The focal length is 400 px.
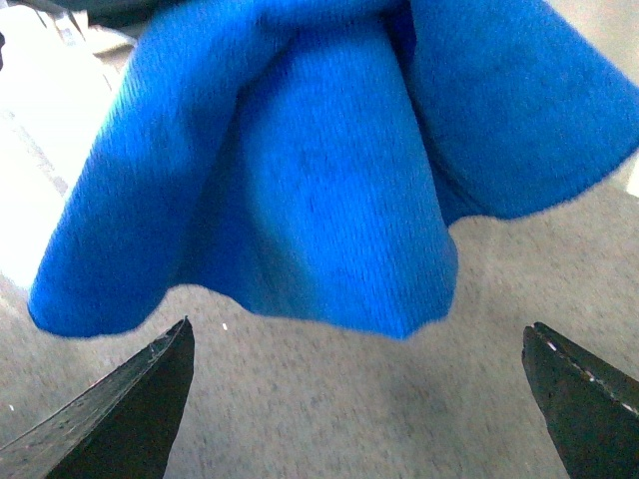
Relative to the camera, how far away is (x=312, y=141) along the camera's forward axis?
99 mm

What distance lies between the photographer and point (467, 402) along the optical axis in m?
0.311

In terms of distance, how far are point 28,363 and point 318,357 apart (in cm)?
27.6

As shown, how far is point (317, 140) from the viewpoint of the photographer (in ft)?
0.323

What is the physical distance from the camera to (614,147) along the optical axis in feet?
0.314

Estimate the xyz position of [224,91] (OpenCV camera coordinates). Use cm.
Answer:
(-2.3, -3.7, 9.6)

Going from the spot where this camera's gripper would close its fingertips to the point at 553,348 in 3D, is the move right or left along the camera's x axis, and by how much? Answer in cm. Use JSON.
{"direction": "right", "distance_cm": 4.4}

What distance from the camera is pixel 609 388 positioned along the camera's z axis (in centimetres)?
7.4

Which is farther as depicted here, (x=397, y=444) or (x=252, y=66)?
(x=397, y=444)

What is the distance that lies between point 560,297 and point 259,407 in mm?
296

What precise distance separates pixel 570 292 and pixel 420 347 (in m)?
0.160

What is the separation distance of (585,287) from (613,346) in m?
0.066

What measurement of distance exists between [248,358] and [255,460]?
8.9 centimetres

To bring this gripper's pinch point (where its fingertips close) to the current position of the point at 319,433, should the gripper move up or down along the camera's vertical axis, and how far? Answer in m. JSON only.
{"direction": "down", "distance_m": 0.123}

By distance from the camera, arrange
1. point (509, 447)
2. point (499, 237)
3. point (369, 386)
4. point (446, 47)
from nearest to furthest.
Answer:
point (446, 47)
point (509, 447)
point (369, 386)
point (499, 237)

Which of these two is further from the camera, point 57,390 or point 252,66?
point 57,390

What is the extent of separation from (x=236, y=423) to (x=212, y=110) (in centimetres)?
28.5

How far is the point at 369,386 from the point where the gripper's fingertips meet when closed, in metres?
0.249

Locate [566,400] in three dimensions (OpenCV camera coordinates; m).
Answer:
(0.053, 0.033, 0.084)

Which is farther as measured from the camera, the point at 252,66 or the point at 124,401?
the point at 252,66

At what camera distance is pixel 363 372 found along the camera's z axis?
0.338 m

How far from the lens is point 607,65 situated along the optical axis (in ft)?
0.304

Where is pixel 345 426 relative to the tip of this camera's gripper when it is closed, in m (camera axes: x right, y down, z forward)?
(0.012, 0.118, 0.205)

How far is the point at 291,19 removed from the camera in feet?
0.289

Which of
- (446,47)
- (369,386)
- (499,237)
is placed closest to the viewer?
(446,47)

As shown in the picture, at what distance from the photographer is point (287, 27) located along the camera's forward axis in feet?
0.296

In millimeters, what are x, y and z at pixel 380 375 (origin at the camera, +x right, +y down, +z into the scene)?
(51, 111, 335)
